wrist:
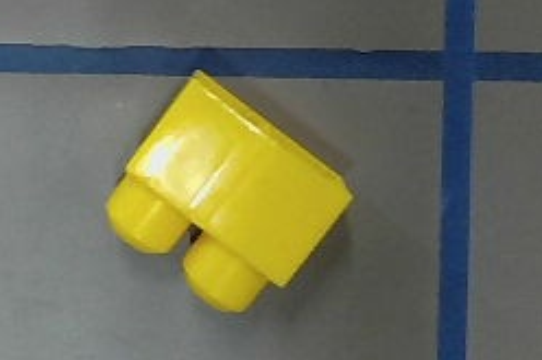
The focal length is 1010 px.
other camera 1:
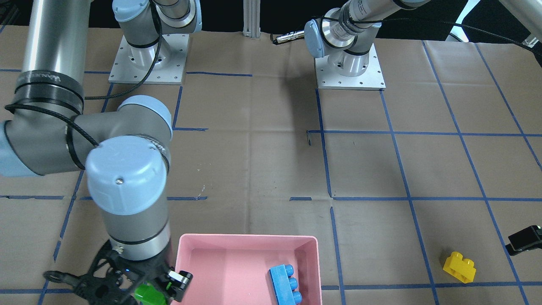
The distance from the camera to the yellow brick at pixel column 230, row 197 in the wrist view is 31.9 cm.
